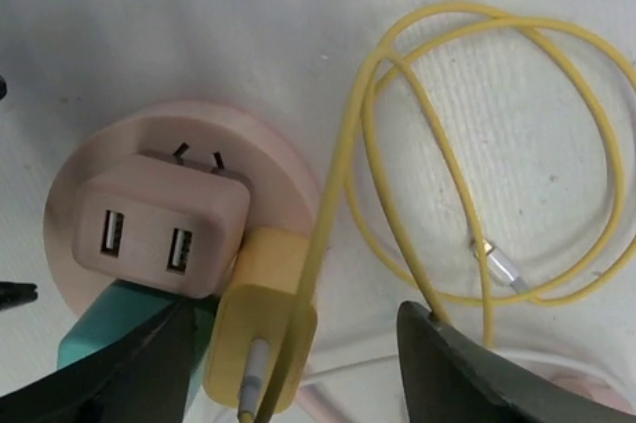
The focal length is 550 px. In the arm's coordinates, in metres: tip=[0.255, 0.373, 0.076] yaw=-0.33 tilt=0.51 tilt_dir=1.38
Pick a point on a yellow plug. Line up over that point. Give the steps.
Yellow plug: at (258, 295)
Spot straight below the gripper: (294, 310)
Error right in the picture ~ -0.010 m
Error up in the picture ~ 0.006 m
Picture right, in the arm's axes = (cos(yaw), sin(yaw)) = (cos(-0.33), sin(-0.33)) = (0.946, -0.324)
Picture up, in the arm's axes = (-sin(yaw), cos(yaw)) = (0.324, 0.946)
Move = error right * picture right + error up * picture up = -0.010 * (0.946, -0.324) + 0.006 * (0.324, 0.946) = (-0.008, 0.009) m
Goal = tip + move = (0.255, 0.373) + (-0.008, 0.009) = (0.247, 0.382) m
Length of the move = sqrt((-0.008)**2 + 0.009**2) = 0.012 m
Lined up to begin with (within 0.02 m)? 0.012 < 0.02, so yes
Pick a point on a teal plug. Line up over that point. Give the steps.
Teal plug: at (124, 306)
Spot straight below the gripper: (294, 310)
Error right in the picture ~ -0.052 m
Error up in the picture ~ -0.004 m
Picture right, in the arm's axes = (cos(yaw), sin(yaw)) = (cos(-0.33), sin(-0.33)) = (0.946, -0.324)
Picture up, in the arm's axes = (-sin(yaw), cos(yaw)) = (0.324, 0.946)
Move = error right * picture right + error up * picture up = -0.052 * (0.946, -0.324) + (-0.004) * (0.324, 0.946) = (-0.050, 0.013) m
Goal = tip + move = (0.255, 0.373) + (-0.050, 0.013) = (0.205, 0.386) m
Length of the move = sqrt((-0.050)**2 + 0.013**2) = 0.052 m
Lined up to begin with (within 0.02 m)? 0.052 >= 0.02, so no
